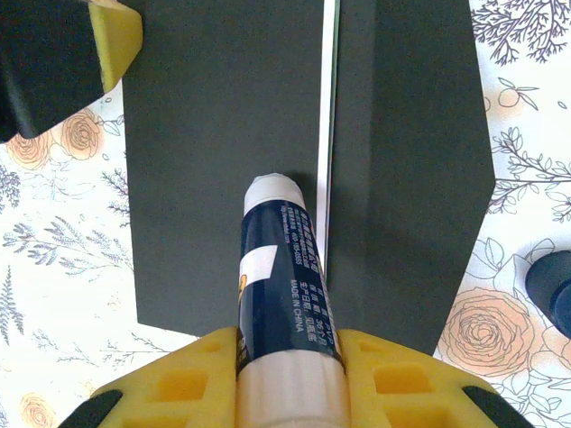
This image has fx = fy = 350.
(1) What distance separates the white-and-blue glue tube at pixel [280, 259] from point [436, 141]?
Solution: The white-and-blue glue tube at pixel [280, 259] and point [436, 141] sit about 8.4 cm from each other.
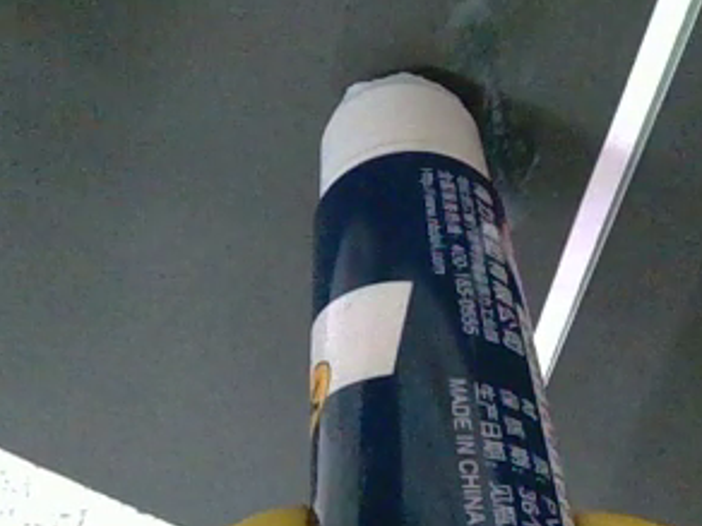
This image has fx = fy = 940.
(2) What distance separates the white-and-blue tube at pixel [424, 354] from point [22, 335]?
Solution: The white-and-blue tube at pixel [424, 354] and point [22, 335] sit about 11.9 cm from each other.
